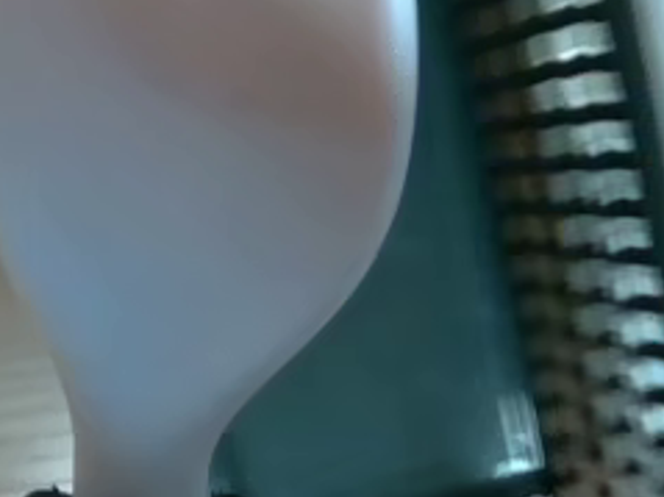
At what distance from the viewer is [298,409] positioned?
293mm

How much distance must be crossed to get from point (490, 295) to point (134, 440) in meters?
0.230

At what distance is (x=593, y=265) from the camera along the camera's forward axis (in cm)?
26.1

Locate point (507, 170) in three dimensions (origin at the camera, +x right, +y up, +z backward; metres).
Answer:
(0.050, 0.023, -0.287)

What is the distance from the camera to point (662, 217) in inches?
9.20

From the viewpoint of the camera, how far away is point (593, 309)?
267mm

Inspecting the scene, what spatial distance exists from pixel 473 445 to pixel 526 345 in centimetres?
3.7

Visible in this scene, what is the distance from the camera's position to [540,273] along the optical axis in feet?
0.935

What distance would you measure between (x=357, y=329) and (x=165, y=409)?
8.36 inches

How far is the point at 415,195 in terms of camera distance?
29.7 centimetres

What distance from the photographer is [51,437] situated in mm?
279

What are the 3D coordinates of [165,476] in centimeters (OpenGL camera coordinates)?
(-1.6, -2.2, -8.8)

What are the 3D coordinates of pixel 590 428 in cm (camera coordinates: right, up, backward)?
(7.2, -5.2, -28.4)

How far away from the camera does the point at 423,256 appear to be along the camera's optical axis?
300mm

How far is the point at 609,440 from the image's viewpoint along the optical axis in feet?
0.903

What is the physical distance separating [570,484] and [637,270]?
3.49 inches
